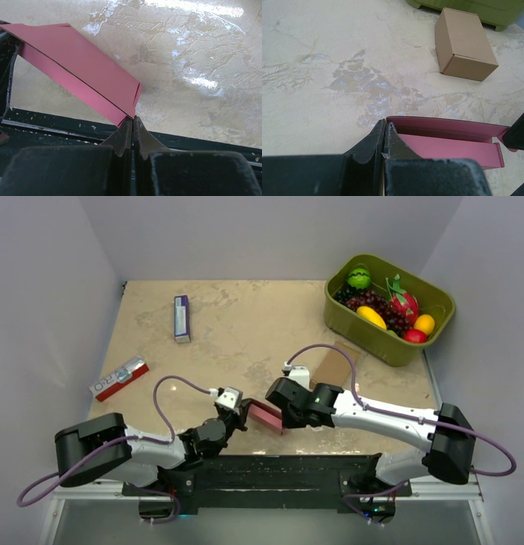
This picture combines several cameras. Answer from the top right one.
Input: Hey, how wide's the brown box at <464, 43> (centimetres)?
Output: Maybe 12.9 cm.
